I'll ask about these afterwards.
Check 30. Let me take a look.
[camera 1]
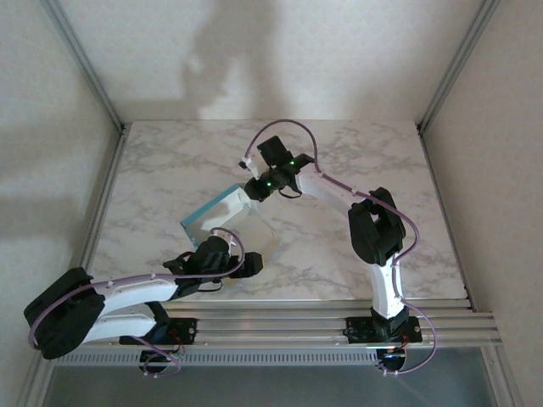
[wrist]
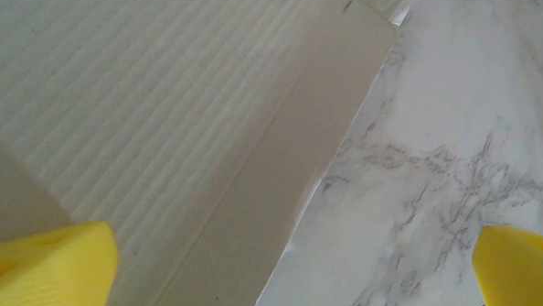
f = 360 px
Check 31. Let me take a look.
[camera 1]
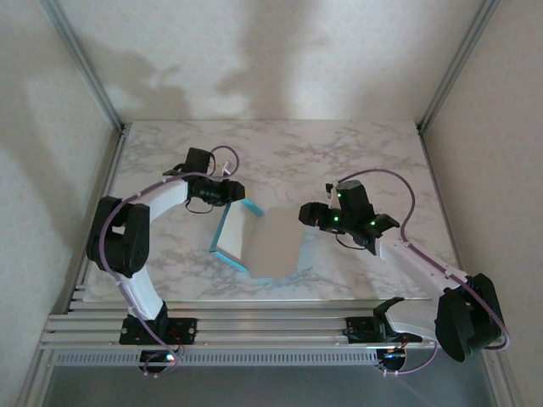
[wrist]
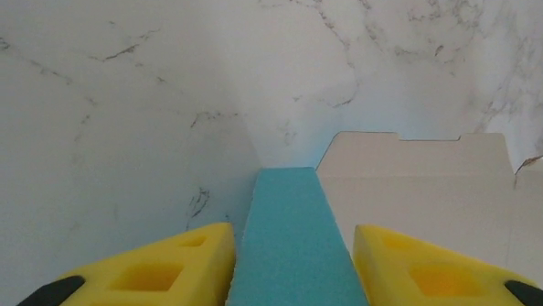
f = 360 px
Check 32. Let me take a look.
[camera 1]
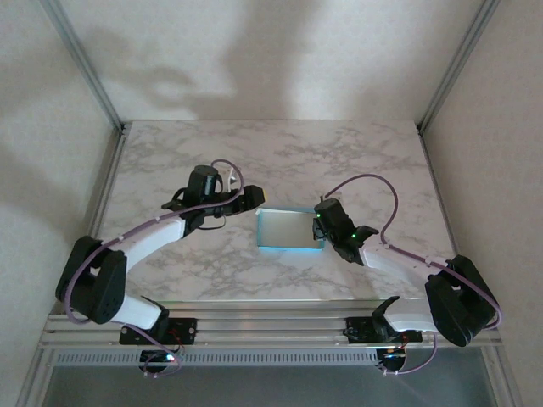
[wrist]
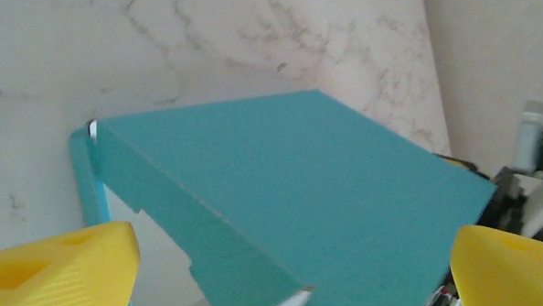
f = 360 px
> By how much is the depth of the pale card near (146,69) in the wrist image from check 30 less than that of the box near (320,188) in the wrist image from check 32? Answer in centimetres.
6.5 centimetres
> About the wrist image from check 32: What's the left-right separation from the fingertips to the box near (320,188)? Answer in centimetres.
Right by 1.2 centimetres
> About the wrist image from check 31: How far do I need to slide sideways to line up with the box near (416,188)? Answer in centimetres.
Right by 6.7 centimetres
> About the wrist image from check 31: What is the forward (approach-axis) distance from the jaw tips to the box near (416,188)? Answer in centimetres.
9.1 centimetres
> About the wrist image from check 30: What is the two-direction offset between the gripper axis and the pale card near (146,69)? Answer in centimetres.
Left by 4.4 centimetres and up by 3.7 centimetres
